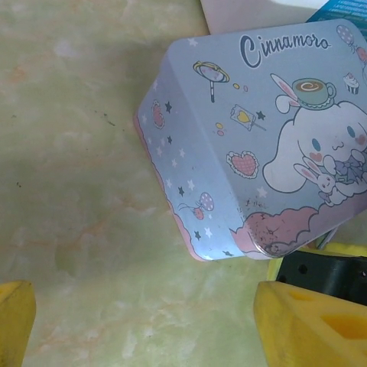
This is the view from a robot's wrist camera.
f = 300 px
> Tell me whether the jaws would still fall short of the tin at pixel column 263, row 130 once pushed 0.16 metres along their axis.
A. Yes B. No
B
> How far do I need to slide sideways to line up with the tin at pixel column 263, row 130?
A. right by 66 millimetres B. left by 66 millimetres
A
